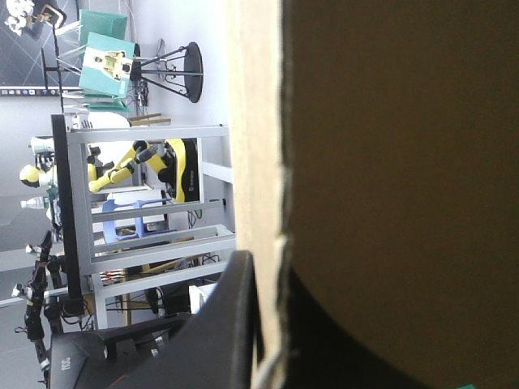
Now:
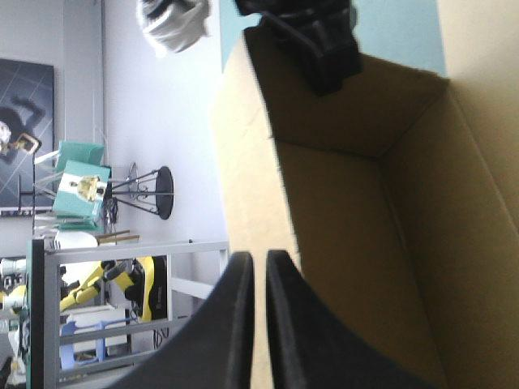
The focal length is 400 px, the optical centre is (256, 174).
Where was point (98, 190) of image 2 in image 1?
[124, 67]
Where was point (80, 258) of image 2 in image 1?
[107, 138]
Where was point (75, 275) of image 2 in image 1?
[109, 156]
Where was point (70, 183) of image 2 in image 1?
[95, 58]
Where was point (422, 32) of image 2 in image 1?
out of view
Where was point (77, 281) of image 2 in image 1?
[111, 162]
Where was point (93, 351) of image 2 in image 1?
[133, 227]
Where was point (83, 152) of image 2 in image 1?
[105, 23]
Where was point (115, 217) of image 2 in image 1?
[146, 100]
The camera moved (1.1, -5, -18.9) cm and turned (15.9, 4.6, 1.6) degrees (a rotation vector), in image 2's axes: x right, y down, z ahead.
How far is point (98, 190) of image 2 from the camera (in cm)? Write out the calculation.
Match in image 1: (124, 67)
Lens distortion: small
With the camera's turn undone = (124, 67) rotated by (-15.9, -4.6, -1.6) degrees = (91, 183)
Parallax in x = 91 - 98 = -7 px, too small to triangulate
Depth ≈ 369.2 cm
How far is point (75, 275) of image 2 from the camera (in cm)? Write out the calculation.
Match in image 1: (109, 156)
Lens distortion: small
With the camera's turn undone = (109, 156) rotated by (-15.9, -4.6, -1.6) degrees = (67, 275)
Parallax in x = 67 - 75 = -8 px, too small to triangulate
Depth ≈ 360.7 cm
